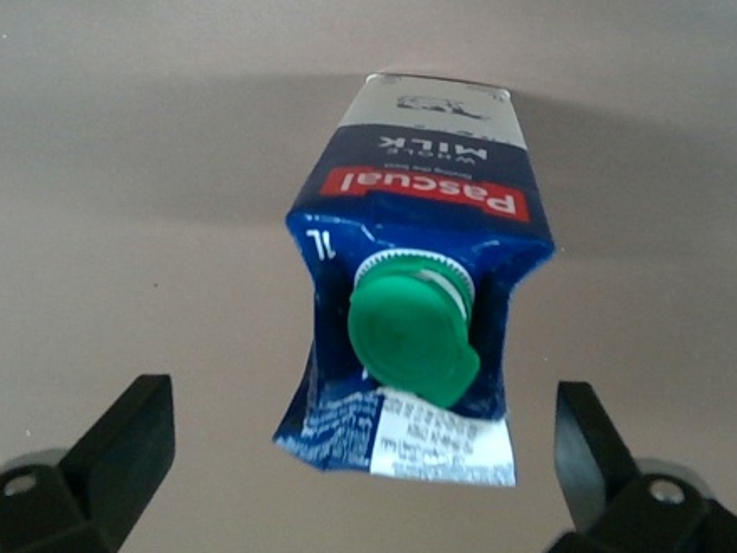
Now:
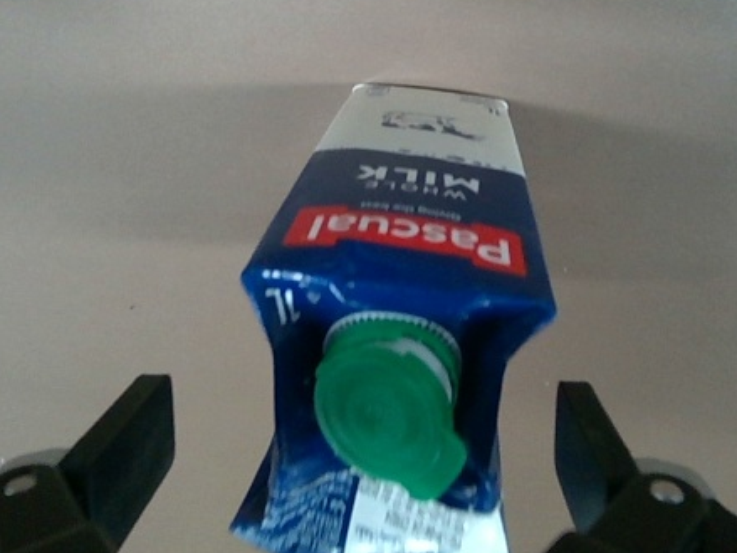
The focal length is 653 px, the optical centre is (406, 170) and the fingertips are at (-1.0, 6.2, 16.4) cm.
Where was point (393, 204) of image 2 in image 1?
[412, 165]
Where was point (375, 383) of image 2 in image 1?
[401, 306]
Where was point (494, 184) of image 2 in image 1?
[500, 153]
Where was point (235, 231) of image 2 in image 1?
[257, 211]
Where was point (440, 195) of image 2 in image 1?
[453, 160]
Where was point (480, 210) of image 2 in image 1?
[488, 173]
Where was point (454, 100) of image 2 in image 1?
[461, 88]
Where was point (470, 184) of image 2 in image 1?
[479, 152]
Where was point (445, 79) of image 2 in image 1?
[452, 70]
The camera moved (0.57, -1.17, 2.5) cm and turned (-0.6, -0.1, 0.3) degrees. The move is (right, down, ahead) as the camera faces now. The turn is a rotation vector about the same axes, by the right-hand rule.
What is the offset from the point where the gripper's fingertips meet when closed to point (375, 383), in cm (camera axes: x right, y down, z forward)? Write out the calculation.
In image 1: (401, 306)
Lens distortion: small
Without the rotation = (401, 306) rotated by (0.6, 0.1, -0.3) degrees = (403, 299)
Shift in y = 299 - 383 = -84 px
Pixels from centre = 299 - 170 = 129 px
Depth = (focal length * move down - pixels from centre * move ahead) / shift = (653 * (-1.17) - 129 * 2.5) / (-84) = (-764.01 - 322.5) / (-84) = -1086.51 / (-84) = 12.9 cm
Right of the camera = (x - centre x) * depth / focal length = (375 - 406) * 12.9 / 653 = -0.6 cm
Down from the camera = (y - centre y) * depth / focal length = (383 - 170) * 12.9 / 653 = 4.2 cm
Offset = (right, down, depth) - fingertips = (-0.6, 4.2, 12.9) - (-1.0, 6.2, 16.4) = (0.4, -2.0, -3.5) cm
Would the fingertips close on that exact spot? no
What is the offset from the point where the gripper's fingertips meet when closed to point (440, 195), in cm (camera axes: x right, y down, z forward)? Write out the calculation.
In image 1: (453, 160)
Lens distortion: small
Without the rotation = (453, 160) rotated by (0.6, 0.1, -0.3) degrees = (454, 153)
Shift in y = 153 - 195 = -42 px
Pixels from centre = 153 - 170 = -17 px
Depth = (focal length * move down - pixels from centre * move ahead) / shift = (653 * (-1.17) - (-17) * 2.5) / (-42) = (-764.01 - (-42.5)) / (-42) = -721.51 / (-42) = 17.2 cm
Right of the camera = (x - centre x) * depth / focal length = (440 - 406) * 17.2 / 653 = 0.9 cm
Down from the camera = (y - centre y) * depth / focal length = (195 - 170) * 17.2 / 653 = 0.7 cm
Offset = (right, down, depth) - fingertips = (0.9, 0.7, 17.2) - (-1.0, 6.2, 16.4) = (1.9, -5.5, 0.8) cm
Would the fingertips close on that exact spot? no
